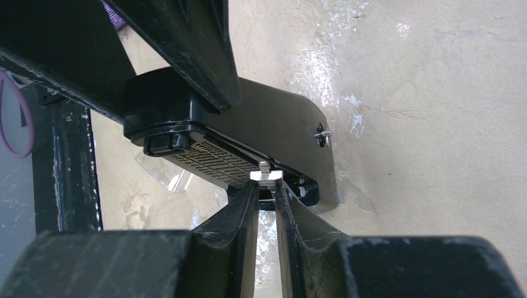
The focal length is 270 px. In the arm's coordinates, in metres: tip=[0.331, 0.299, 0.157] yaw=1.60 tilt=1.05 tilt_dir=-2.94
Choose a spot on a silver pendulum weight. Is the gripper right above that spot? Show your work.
Silver pendulum weight: pixel (267, 176)
Spot straight below the gripper: (304, 204)
Offset right in the image ≈ 0.003 m
Offset up in the image ≈ 0.012 m
Image right, in the arm's axes = (cos(yaw), sin(yaw)) = (cos(1.60), sin(1.60)) = (-0.029, 1.000)
Image up, in the arm's axes = (-sin(yaw), cos(yaw)) = (-1.000, -0.029)
Move = offset right · image right + offset up · image up = 0.003 · (-0.029, 1.000) + 0.012 · (-1.000, -0.029) = (-0.012, 0.003) m
Target = tip + move = (0.331, 0.299) + (-0.012, 0.003) = (0.319, 0.302) m
Distance to move = √((-0.012)² + 0.003²) = 0.012 m
Lined up (within 0.02 m)? 0.012 < 0.02, so yes
